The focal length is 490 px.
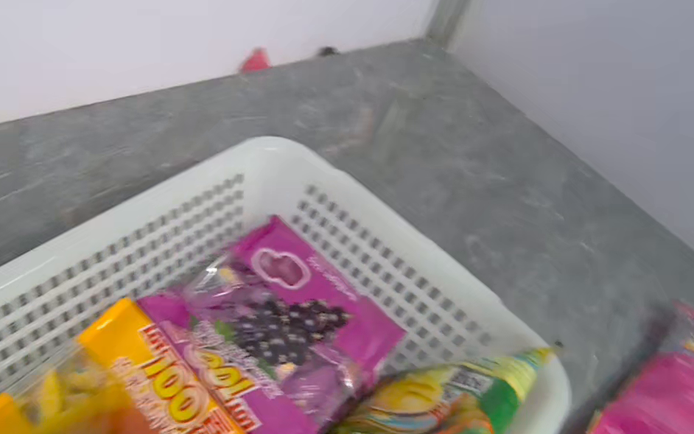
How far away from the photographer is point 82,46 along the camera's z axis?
19.04 inches

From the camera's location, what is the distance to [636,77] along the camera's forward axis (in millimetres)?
711

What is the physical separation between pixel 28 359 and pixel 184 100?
0.367 meters

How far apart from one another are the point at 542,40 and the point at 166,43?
0.496 m

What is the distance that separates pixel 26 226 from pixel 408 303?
1.053 ft

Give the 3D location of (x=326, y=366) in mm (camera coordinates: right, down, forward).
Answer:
(-15, 90, 319)

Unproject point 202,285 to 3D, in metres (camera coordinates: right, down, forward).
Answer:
(-0.101, 0.044, 0.333)

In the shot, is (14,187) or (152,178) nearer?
(14,187)

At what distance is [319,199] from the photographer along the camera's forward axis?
39.1 cm

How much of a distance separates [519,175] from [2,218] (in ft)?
1.885

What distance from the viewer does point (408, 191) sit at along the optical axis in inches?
23.25

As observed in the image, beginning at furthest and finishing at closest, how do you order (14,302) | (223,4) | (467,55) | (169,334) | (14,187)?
(467,55) → (223,4) → (14,187) → (169,334) → (14,302)

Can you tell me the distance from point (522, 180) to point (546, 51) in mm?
196

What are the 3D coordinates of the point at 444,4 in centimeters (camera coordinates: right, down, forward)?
(13.0, -29.5, 86.3)

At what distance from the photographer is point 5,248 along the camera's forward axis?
0.360 metres

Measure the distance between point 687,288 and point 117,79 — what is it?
25.37 inches

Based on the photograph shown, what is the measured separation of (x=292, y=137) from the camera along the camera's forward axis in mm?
588

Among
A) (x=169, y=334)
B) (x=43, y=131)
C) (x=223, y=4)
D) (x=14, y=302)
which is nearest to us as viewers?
(x=14, y=302)

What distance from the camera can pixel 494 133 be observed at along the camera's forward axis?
28.59 inches

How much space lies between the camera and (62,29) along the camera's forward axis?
1.506 ft

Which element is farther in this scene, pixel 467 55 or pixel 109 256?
pixel 467 55

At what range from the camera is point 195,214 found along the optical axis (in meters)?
0.351

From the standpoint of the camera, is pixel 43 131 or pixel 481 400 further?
pixel 43 131
